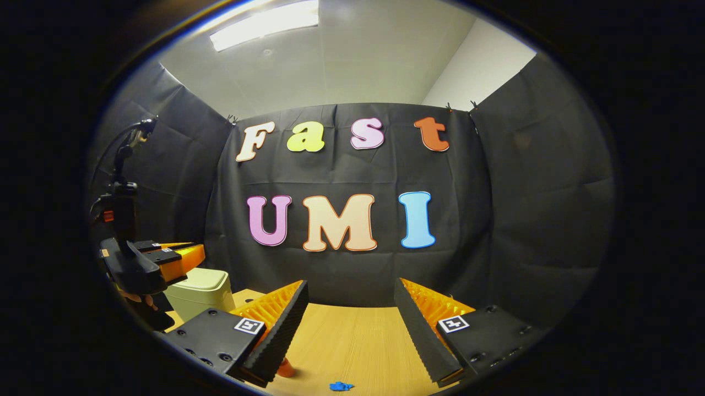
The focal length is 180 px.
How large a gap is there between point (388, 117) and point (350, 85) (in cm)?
107.7

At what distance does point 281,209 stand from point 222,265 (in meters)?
0.598

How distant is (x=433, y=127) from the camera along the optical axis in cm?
89.6

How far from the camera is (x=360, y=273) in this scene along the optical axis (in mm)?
800

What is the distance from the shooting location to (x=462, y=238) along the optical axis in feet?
2.413

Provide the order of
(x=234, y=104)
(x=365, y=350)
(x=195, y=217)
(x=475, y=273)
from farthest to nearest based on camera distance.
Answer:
(x=234, y=104)
(x=195, y=217)
(x=475, y=273)
(x=365, y=350)

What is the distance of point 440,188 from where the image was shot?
80.6 centimetres

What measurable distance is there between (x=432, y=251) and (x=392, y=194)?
1.180ft

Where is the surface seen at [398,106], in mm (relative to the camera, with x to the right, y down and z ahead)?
(352, -834, 992)

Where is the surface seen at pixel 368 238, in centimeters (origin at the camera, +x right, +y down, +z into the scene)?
(10.0, 11.9, 81.8)

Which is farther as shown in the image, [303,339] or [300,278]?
[300,278]

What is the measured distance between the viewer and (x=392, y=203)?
83.7cm

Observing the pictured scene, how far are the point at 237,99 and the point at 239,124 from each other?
82.0 cm

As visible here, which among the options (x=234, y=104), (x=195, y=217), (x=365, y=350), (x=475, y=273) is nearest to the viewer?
(x=365, y=350)

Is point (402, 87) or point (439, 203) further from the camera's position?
point (402, 87)

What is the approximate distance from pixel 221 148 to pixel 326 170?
90.1 cm

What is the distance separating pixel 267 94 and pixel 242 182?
1428mm

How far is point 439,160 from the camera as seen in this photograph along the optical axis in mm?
841

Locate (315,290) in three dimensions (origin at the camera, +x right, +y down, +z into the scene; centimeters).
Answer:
(-15.1, 42.2, 81.6)

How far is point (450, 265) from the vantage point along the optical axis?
0.736 m

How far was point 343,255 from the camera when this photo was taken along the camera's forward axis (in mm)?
821

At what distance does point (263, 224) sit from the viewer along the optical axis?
89.3 centimetres

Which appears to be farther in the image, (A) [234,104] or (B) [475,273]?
(A) [234,104]
